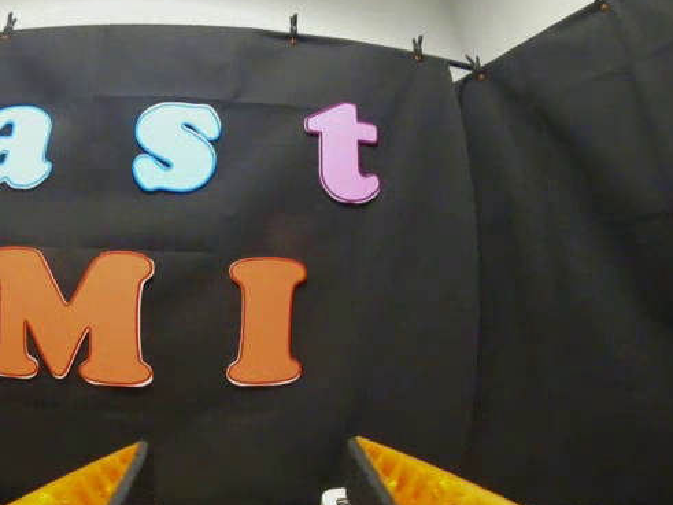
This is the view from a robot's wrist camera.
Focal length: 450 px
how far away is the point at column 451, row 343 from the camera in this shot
Maybe 1027 millimetres.
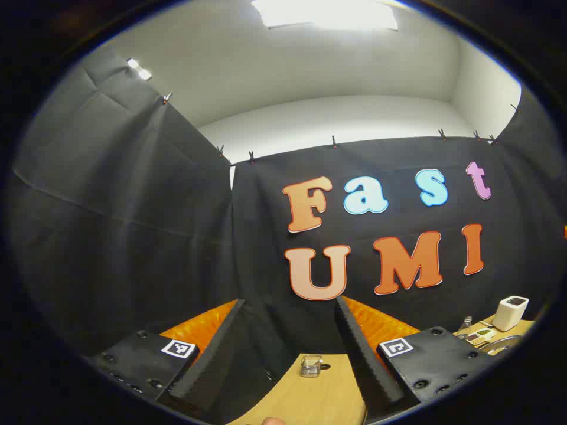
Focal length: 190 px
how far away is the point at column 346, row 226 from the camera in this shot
Maybe 839 millimetres.
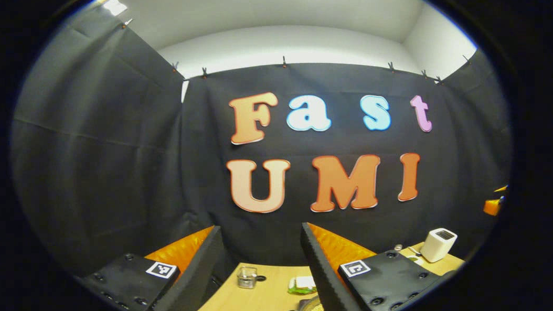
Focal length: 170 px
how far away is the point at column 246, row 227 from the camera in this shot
Maybe 802 millimetres.
